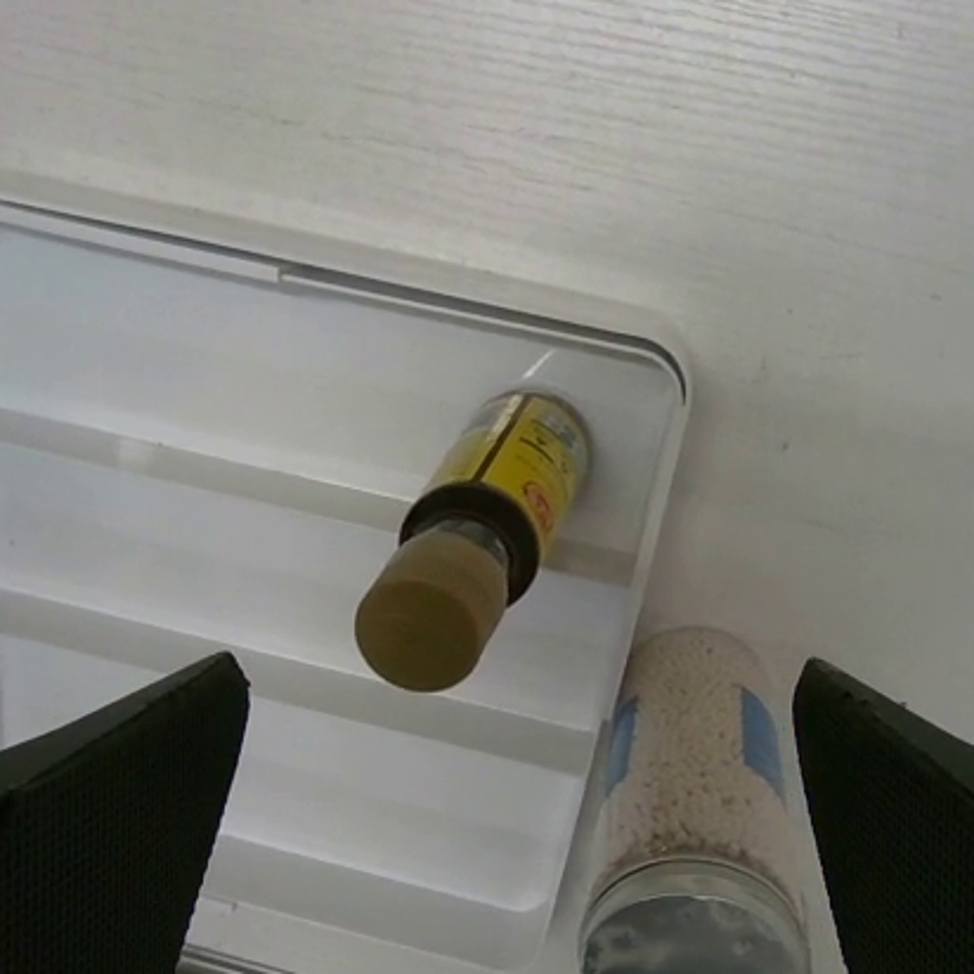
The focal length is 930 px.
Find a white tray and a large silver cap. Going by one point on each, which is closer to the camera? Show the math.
White tray: pixel (173, 419), depth: about 34.9 cm
Large silver cap: pixel (693, 949), depth: about 22.7 cm
Depths: 22.7 < 34.9
Closer: large silver cap
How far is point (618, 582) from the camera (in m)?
0.345
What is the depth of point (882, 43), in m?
0.277
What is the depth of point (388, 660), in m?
0.198
